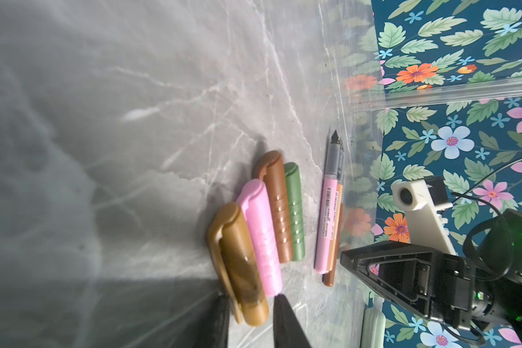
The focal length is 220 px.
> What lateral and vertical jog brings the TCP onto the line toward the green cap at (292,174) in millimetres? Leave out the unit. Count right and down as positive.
[+24, -35]
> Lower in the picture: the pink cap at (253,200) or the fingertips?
the fingertips
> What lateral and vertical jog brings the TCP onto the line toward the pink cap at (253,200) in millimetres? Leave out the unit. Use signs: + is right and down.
[+1, -38]
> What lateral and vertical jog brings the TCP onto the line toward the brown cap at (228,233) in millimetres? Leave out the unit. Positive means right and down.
[-8, -33]
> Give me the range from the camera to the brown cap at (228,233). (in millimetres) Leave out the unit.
85
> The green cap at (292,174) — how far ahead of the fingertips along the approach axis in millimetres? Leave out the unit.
52
